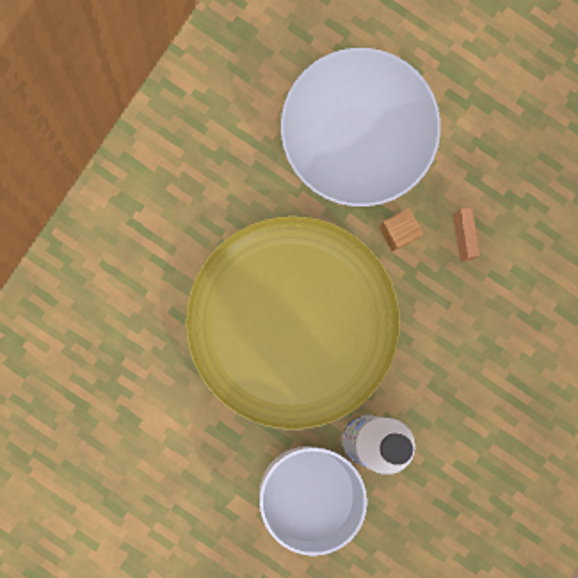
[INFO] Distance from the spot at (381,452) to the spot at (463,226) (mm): 306
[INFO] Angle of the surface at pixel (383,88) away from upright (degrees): 45
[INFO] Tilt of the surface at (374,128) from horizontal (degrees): 1
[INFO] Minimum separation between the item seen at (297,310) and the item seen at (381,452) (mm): 11
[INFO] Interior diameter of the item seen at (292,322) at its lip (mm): 238
